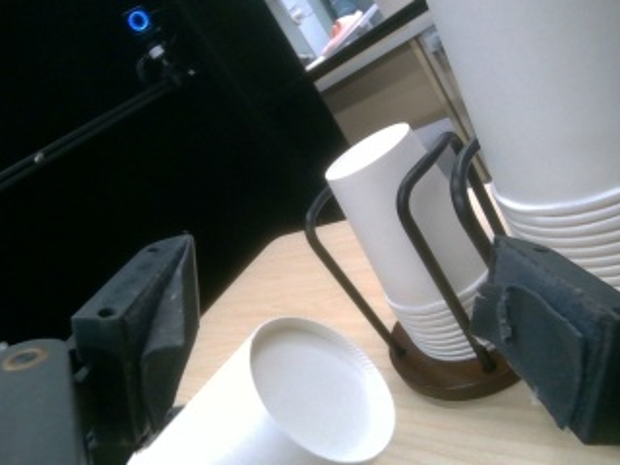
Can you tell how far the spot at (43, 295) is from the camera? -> 108.3 centimeters
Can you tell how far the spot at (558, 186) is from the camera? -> 14.8 centimeters
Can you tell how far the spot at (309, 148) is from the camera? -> 154.2 centimeters
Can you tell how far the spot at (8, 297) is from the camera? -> 102.7 centimeters
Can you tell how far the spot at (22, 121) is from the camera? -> 111.5 centimeters
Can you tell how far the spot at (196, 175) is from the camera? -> 145.3 centimeters
